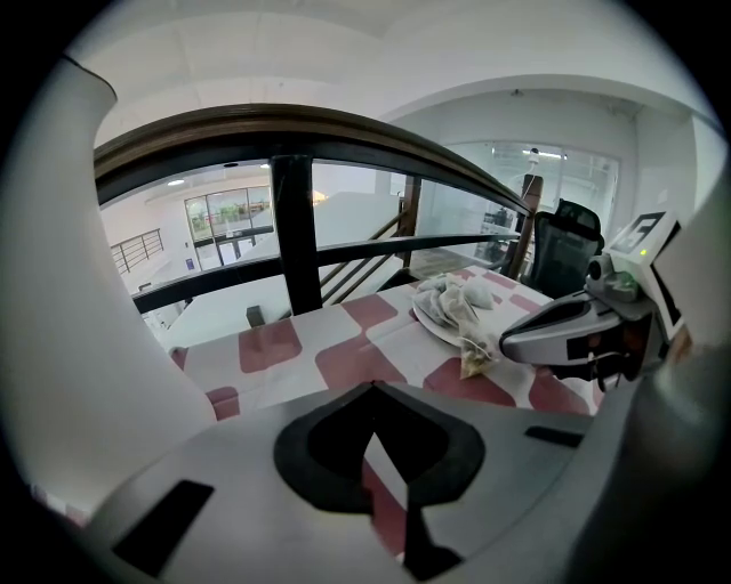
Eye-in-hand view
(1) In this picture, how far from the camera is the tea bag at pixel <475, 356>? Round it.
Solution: approx. 6 in
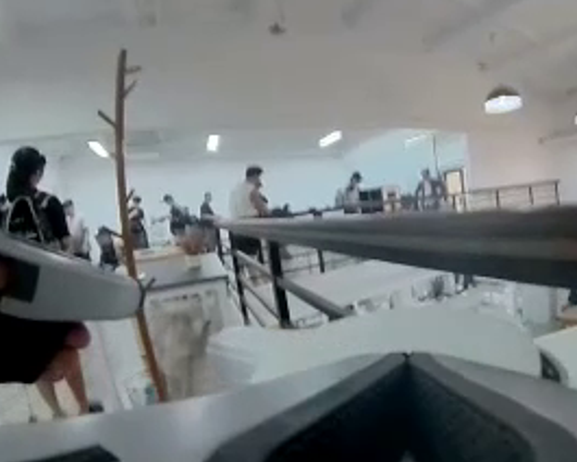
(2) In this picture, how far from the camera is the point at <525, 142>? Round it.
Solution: approx. 178 in
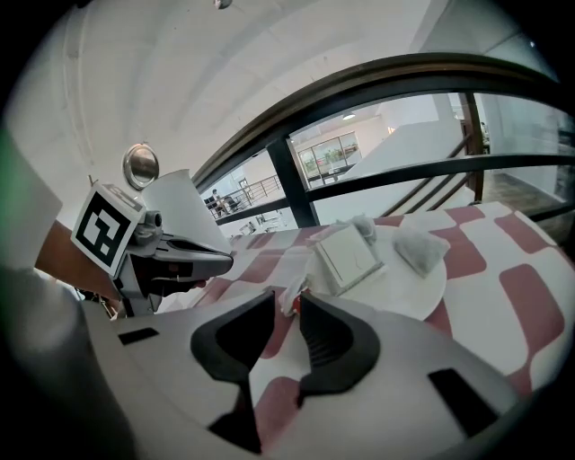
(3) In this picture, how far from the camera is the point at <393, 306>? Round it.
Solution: approx. 3 in
